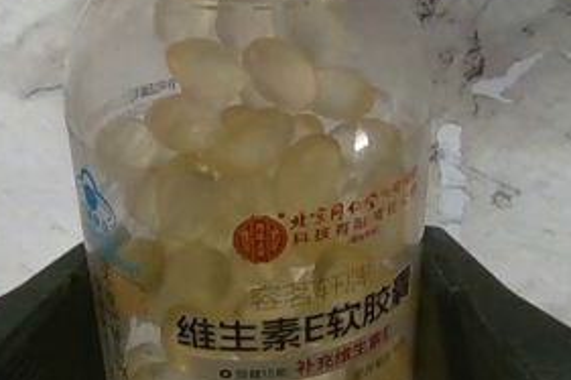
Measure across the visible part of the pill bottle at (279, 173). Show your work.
True size ≈ 4.8 cm
Edge pixels: (74, 173), (425, 173)
Size in the image = 425 - 74 = 351 px
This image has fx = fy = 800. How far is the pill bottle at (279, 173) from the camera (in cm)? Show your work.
Distance = focal length * true size / size in the image = 800 * 4.8 / 351 = 10.9 cm
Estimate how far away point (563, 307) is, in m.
0.231
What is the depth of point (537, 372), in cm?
7.9
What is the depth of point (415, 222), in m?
0.115
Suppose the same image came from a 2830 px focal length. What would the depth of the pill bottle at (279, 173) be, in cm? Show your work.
Distance = focal length * true size / size in the image = 2830 * 4.8 / 351 = 38.7 cm
